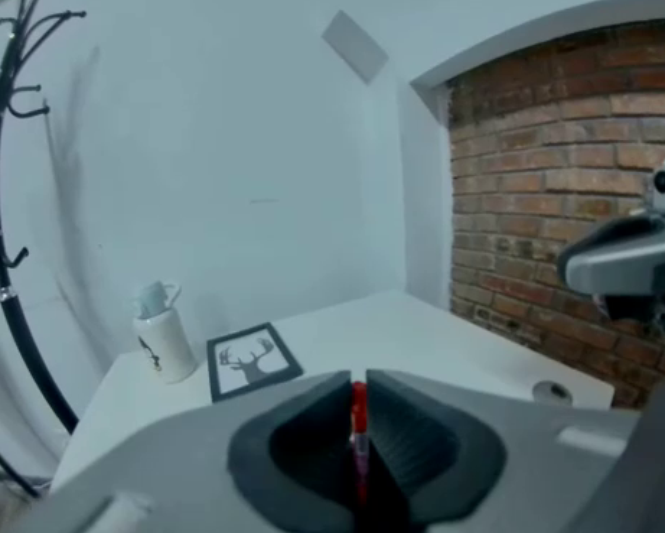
Is pixel (244, 272) in excess of 83 cm from the lens? True or false?

False

Less than 70 cm between the lens and pixel (426, 344)? True or false?

True

I'd like the distance from the camera to pixel (429, 153). Use centimeters.

58.8 cm

what is distance of pixel (215, 175) to the camera
Use centimeters.

51.1 cm

